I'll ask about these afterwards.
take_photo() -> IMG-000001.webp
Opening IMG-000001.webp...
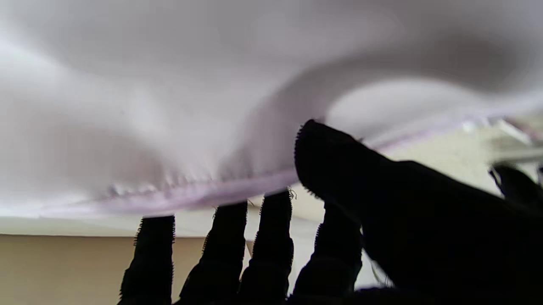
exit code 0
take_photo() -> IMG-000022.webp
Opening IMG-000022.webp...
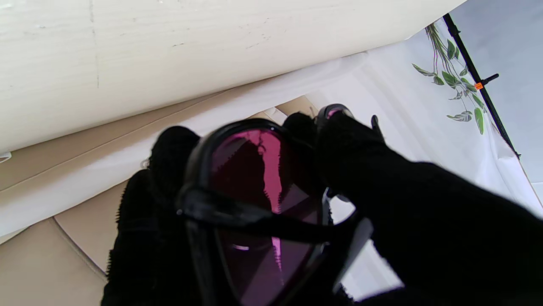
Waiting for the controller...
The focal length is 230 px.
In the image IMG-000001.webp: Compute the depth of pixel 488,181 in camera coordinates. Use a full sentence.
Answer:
Seen from the camera, pixel 488,181 lies at a depth of 9.2 inches.
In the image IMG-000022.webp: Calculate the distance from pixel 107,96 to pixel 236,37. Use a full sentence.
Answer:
The Euclidean distance from pixel 107,96 to pixel 236,37 measures 6.9 inches.
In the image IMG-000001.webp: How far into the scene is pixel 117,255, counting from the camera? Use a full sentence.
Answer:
The range from the camera to pixel 117,255 is 11.5 inches.
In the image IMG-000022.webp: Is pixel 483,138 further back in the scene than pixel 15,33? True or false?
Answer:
True.
